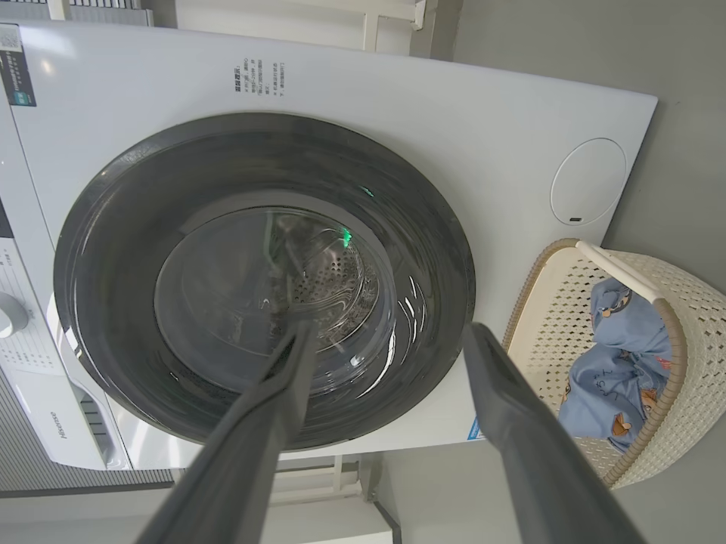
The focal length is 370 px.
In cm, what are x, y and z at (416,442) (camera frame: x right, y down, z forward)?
(8.8, 28.2, 61.7)

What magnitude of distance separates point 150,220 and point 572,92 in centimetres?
44.6

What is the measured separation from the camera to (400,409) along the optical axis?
53.3 centimetres

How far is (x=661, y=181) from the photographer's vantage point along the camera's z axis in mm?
416

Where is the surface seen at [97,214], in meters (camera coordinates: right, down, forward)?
(-0.240, -0.052, 0.342)

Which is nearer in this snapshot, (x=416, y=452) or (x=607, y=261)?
(x=607, y=261)

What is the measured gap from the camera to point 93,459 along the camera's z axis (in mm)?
543

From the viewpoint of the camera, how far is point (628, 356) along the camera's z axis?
38.6 cm

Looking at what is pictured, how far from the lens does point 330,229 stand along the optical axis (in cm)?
45.5

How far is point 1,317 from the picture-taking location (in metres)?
0.40

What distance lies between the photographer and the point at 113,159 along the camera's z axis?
0.34 m

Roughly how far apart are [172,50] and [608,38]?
1.789 ft

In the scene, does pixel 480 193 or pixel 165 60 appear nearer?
pixel 165 60

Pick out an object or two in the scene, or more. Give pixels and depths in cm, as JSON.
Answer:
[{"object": "door", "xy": [115, 227], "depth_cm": 35.2}]

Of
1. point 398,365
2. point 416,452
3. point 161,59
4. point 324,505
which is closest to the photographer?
point 161,59

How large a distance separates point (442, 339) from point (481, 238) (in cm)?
13.6

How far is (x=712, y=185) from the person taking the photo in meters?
0.36

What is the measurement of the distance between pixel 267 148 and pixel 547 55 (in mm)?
551
